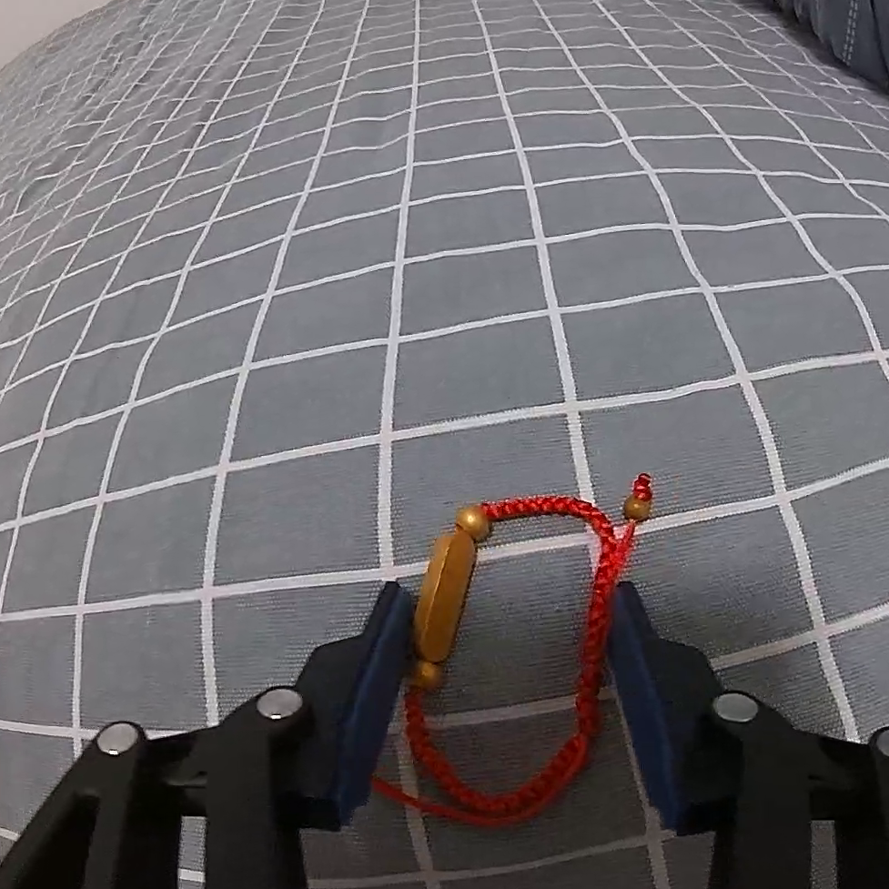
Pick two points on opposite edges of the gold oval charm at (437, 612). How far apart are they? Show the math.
True size: about 3.0 cm
Edge pixels: (425, 660), (460, 530)
Size in the image = sqrt((460 - 425)^2 + (660 - 530)^2) = 135 px
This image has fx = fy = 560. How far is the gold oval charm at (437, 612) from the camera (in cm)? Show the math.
Depth = focal length * true size / size in the image = 560 * 3.0 / 135 = 12.4 cm
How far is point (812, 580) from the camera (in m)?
0.117
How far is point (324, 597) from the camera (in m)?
0.126
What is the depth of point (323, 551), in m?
0.132
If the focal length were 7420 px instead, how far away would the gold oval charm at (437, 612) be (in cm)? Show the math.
Depth = focal length * true size / size in the image = 7420 * 3.0 / 135 = 164.9 cm
